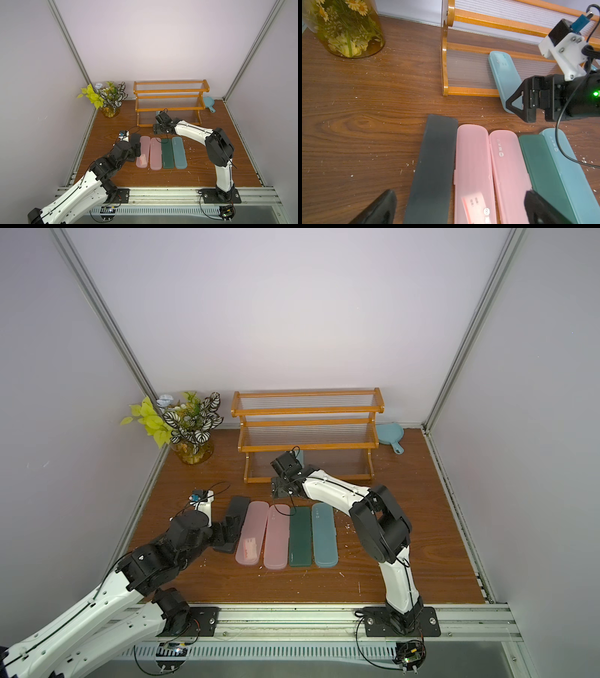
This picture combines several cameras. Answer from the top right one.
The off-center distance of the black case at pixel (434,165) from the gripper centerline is 54 mm left.
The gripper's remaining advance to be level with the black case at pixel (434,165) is 108 mm.
